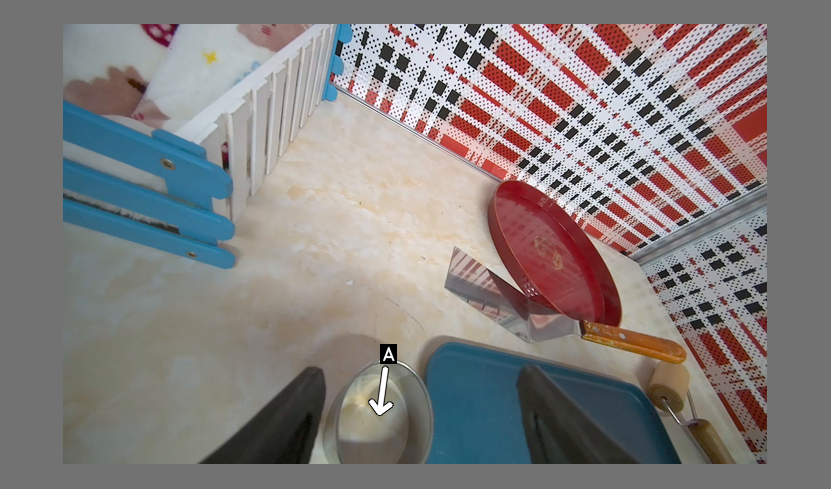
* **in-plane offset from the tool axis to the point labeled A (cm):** 3.0 left, 10.8 down
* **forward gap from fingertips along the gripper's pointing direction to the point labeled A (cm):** 5.1
